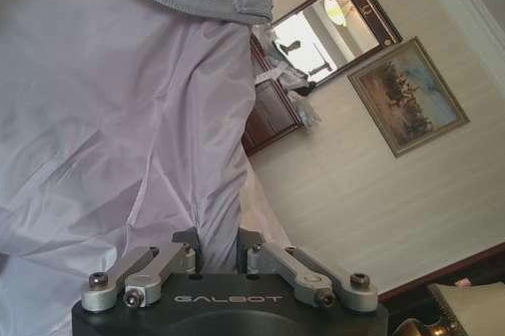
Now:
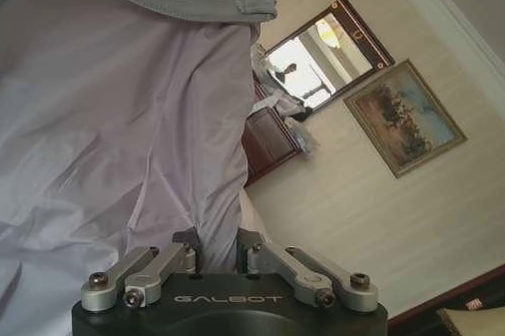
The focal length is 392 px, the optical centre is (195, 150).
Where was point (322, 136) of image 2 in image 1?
[324, 111]
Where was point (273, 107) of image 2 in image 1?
[277, 79]
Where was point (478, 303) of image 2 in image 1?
[467, 282]
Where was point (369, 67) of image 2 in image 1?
[376, 44]
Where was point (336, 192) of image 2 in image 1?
[335, 169]
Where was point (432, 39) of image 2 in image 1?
[442, 17]
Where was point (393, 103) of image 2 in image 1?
[398, 81]
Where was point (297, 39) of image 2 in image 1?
[303, 14]
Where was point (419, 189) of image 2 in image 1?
[418, 169]
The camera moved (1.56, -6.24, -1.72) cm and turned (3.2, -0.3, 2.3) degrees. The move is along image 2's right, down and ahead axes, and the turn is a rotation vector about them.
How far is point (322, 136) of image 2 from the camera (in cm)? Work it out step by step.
Match in image 1: (324, 111)
Lens distortion: small
Corrected for the turn = (324, 111) rotated by (-3.2, 0.3, -2.3) degrees = (324, 128)
Disparity in y = 128 − 136 = -8 px, too small to triangulate
Depth by eye ≈ 349.4 cm
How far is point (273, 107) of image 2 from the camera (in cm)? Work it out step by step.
Match in image 1: (277, 79)
Lens distortion: small
Corrected for the turn = (277, 79) rotated by (-3.2, 0.3, -2.3) degrees = (276, 98)
Disparity in y = 98 − 107 = -9 px, too small to triangulate
Depth by eye ≈ 312.5 cm
